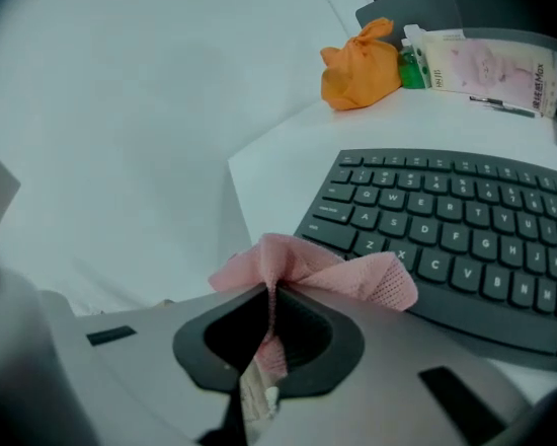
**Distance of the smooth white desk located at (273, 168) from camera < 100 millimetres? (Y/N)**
N

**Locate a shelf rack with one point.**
shelf rack not found

